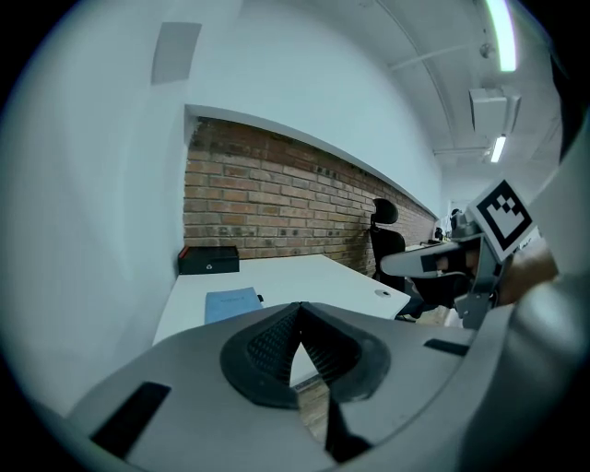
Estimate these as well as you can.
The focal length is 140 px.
distance from camera to point (328, 206)?

Depth: 932 mm.

distance from camera to point (386, 304)?

Depth: 415 mm.

distance from camera to point (300, 206)?

Depth: 818 mm.

distance from camera to point (282, 111)?

Depth: 511 mm.

distance from camera to point (360, 244)?

Depth: 1200 mm.

distance from camera to point (362, 266)?

Depth: 1286 mm.

